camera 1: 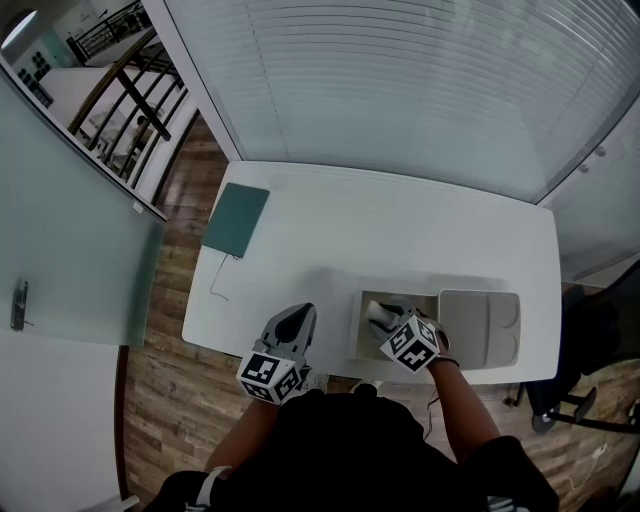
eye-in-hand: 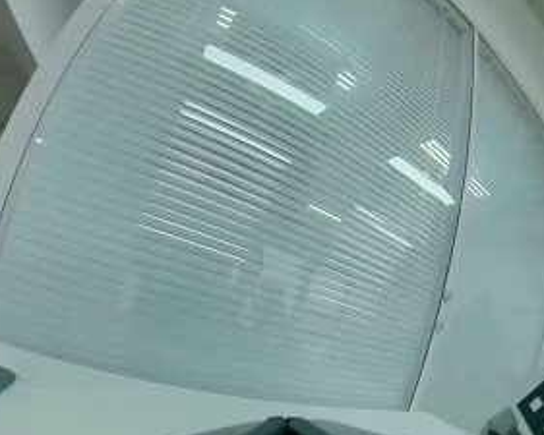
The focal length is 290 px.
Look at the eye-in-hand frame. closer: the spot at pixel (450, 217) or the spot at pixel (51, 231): the spot at pixel (51, 231)
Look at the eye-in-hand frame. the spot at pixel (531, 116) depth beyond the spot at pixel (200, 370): 735mm
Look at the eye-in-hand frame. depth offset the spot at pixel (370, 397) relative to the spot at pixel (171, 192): 116mm
